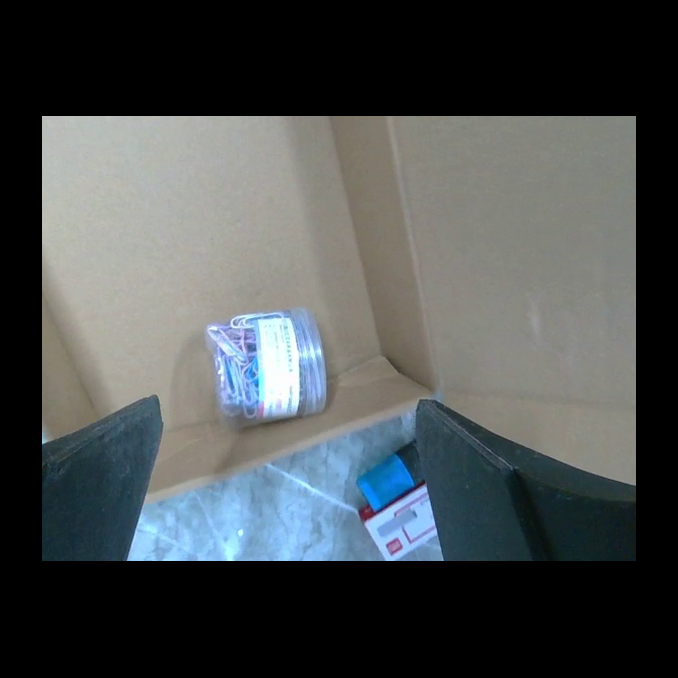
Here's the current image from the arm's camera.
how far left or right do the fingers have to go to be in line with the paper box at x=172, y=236 left by 69 mm
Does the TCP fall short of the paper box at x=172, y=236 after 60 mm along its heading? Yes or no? yes
